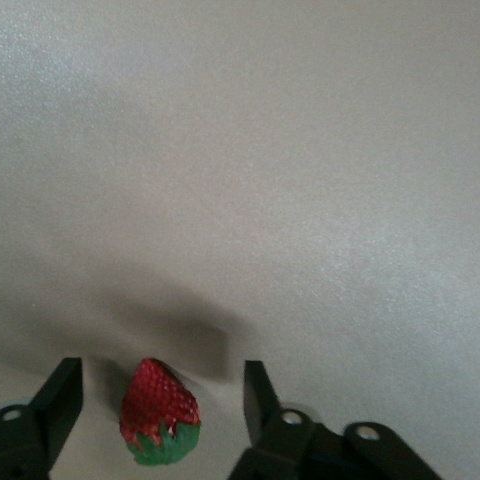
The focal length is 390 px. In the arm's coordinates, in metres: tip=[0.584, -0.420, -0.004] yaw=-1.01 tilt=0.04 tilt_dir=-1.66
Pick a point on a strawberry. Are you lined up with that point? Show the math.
Strawberry: at (160, 424)
Spot straight below the gripper: (162, 390)
Error right in the picture ≈ 0.000 m
Error up in the picture ≈ 0.000 m
Picture right, in the arm's axes = (cos(yaw), sin(yaw)) = (cos(-1.01), sin(-1.01)) = (0.532, -0.847)
Picture up, in the arm's axes = (-sin(yaw), cos(yaw)) = (0.847, 0.532)
Move = error right × picture right + error up × picture up = 0.000 × (0.532, -0.847) + 0.000 × (0.847, 0.532) = (0.000, 0.000) m
New position = tip + move = (0.584, -0.420) + (0.000, 0.000) = (0.584, -0.420) m
Length of the move = √(0.000² + 0.000²) = 0.000 m
Lined up (within 0.02 m)? 0.000 < 0.02, so yes
